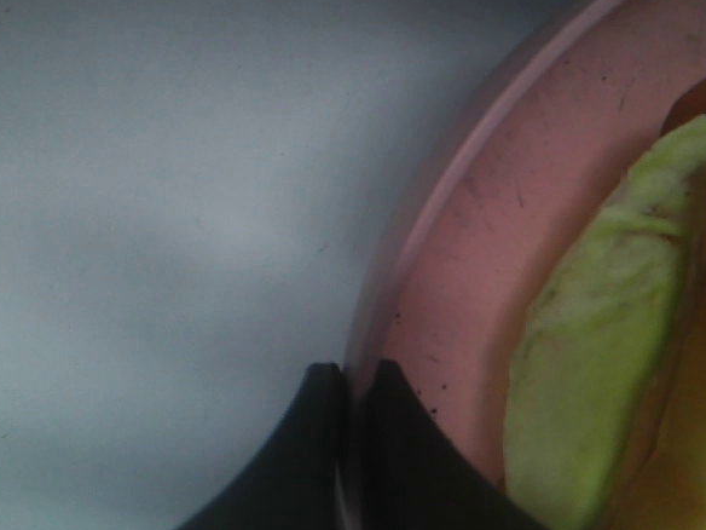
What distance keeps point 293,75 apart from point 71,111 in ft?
0.23

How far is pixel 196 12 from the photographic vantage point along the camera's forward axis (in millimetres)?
191

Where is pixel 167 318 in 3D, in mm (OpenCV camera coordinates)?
(-65, 19, 213)

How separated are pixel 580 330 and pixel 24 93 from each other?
0.551 ft

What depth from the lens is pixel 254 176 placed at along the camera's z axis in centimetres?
21.0

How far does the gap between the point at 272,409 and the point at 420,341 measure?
0.413 feet

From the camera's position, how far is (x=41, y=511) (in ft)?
0.70

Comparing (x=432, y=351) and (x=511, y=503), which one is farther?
(x=432, y=351)

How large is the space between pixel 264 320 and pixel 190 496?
74 mm

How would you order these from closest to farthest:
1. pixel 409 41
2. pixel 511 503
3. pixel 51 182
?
pixel 511 503
pixel 51 182
pixel 409 41

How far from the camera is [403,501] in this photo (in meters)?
0.07

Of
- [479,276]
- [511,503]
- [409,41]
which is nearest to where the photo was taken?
[511,503]

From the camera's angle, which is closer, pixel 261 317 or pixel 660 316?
pixel 660 316

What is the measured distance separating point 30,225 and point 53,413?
0.212 ft

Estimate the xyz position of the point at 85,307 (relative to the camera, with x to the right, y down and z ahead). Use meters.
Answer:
(-0.089, 0.014, 0.202)

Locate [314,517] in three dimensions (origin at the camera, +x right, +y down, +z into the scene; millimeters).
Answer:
(-4, 28, 69)

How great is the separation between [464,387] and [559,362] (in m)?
0.02

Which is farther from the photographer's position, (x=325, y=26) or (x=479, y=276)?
(x=325, y=26)

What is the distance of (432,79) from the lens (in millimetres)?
223

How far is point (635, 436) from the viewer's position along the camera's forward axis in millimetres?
137

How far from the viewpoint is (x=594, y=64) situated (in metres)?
0.12

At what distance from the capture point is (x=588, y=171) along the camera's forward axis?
0.421ft

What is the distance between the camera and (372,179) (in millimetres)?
226
